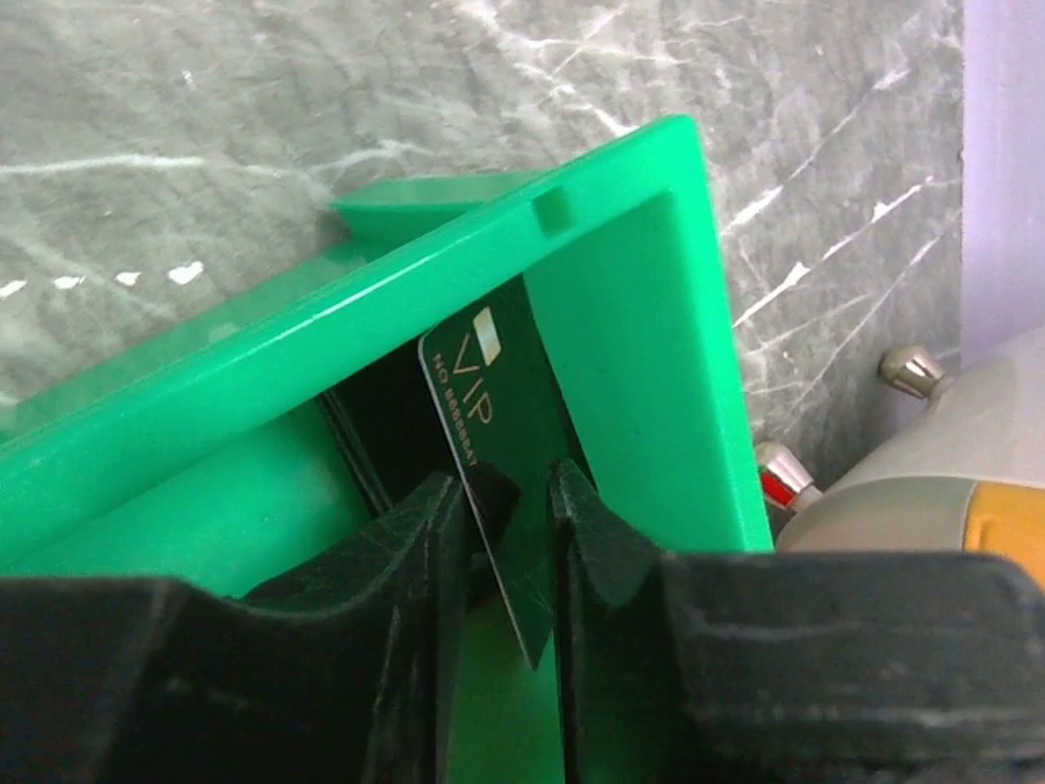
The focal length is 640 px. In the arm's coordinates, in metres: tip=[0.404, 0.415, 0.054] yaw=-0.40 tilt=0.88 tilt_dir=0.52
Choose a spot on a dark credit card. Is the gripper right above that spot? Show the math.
Dark credit card: pixel (492, 383)
Where the gripper would land: (506, 453)
Offset right in the picture ≈ -0.003 m
Offset up in the picture ≈ 0.017 m
Picture right, in the arm's axes = (cos(yaw), sin(yaw)) = (cos(-0.40), sin(-0.40)) = (0.921, -0.389)
Picture up, in the arm's axes = (-sin(yaw), cos(yaw)) = (0.389, 0.921)
Move = offset right × picture right + offset up × picture up = -0.003 × (0.921, -0.389) + 0.017 × (0.389, 0.921) = (0.004, 0.017) m
Goal = tip + move = (0.404, 0.415) + (0.004, 0.017) = (0.408, 0.432) m
Distance to move = √(0.004² + 0.017²) = 0.017 m
Lined up (within 0.02 m)? 0.017 < 0.02, so yes
